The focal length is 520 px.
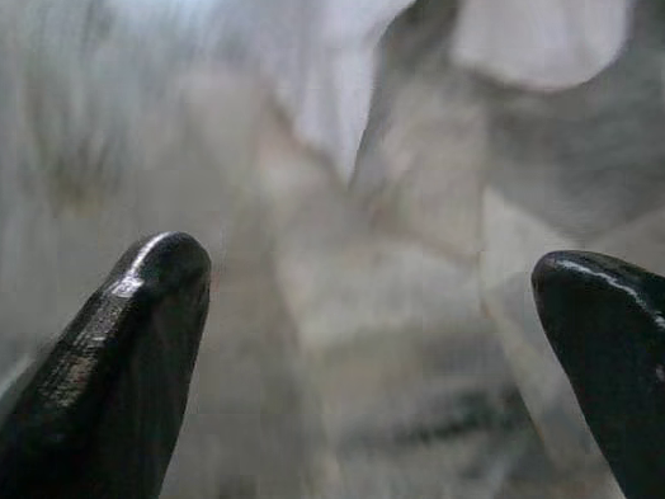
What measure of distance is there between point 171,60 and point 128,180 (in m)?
0.315

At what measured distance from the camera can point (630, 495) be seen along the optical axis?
0.245ft

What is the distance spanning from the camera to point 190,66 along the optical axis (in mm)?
1073

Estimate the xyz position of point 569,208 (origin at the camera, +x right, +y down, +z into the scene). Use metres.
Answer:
(0.384, -0.066, 0.824)

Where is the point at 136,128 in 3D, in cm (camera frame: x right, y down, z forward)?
(-38.4, -23.7, 100.7)

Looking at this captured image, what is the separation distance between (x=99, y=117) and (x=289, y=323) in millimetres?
605

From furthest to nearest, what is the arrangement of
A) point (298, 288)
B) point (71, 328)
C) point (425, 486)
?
point (298, 288)
point (425, 486)
point (71, 328)

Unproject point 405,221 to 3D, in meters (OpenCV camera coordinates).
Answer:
(0.119, -0.046, 0.839)

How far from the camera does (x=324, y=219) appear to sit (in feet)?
2.829

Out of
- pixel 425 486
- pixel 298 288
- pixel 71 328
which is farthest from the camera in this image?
pixel 298 288

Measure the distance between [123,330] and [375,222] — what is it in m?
0.786

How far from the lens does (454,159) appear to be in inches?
34.51

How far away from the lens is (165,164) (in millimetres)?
954

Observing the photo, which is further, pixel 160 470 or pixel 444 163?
pixel 444 163

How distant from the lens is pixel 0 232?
3.076 ft

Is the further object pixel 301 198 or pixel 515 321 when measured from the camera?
pixel 301 198

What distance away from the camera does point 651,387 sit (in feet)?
0.228

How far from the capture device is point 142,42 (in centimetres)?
113.7

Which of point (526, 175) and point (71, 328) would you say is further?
point (526, 175)

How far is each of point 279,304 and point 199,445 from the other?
22.9 centimetres

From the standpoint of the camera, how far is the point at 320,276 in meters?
0.821

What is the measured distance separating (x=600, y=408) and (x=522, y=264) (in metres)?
0.751

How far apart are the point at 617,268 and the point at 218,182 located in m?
0.884
